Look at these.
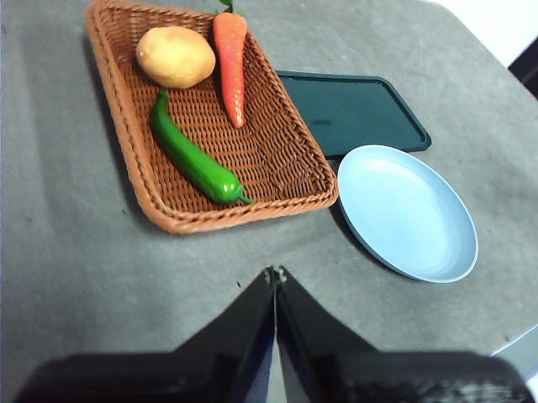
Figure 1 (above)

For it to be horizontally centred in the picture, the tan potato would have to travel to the right.
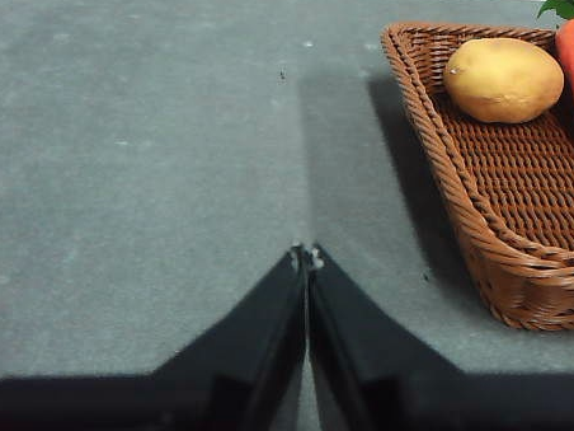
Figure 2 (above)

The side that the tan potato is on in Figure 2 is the right.
